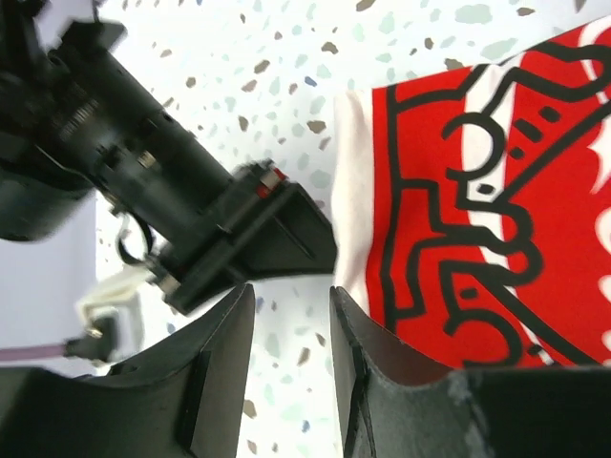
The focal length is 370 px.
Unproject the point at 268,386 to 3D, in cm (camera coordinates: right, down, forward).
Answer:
(-3.7, 13.4, 32.2)

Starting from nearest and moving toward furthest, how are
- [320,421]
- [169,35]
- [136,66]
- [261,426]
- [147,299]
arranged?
[320,421] → [261,426] → [147,299] → [169,35] → [136,66]

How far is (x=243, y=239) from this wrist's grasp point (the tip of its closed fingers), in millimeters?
71

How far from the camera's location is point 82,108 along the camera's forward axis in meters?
0.18

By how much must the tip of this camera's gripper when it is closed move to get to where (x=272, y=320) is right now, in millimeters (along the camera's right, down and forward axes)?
(-26, 53, 181)

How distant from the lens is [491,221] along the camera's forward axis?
20.4cm

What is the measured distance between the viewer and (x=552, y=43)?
200 millimetres

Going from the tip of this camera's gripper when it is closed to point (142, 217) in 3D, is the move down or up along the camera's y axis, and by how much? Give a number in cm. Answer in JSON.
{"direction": "up", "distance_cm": 3.3}

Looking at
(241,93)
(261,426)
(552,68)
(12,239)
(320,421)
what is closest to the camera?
(552,68)

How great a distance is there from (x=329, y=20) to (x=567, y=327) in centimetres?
31.0

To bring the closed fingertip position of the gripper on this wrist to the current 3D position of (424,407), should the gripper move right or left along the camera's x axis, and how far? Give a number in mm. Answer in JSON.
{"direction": "right", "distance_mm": 21}

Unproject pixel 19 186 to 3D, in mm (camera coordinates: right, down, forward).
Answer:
(-155, -24, 196)

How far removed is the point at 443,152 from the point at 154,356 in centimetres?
20.7

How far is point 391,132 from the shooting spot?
25.0 centimetres

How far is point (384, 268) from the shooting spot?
0.23 meters

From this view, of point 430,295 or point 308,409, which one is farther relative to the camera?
point 308,409

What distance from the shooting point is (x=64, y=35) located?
7.18 inches

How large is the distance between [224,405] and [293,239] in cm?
14.2

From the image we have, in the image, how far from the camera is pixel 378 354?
3.18 inches

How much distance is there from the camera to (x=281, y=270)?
0.23 metres

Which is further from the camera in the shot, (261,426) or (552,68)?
(261,426)

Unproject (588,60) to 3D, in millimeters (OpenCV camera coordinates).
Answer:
(142, -88, 189)

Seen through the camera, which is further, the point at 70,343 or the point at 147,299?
the point at 147,299

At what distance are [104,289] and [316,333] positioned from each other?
0.525 ft

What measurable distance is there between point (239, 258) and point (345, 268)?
0.06 m

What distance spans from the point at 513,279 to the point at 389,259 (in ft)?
0.23

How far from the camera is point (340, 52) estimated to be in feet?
1.08
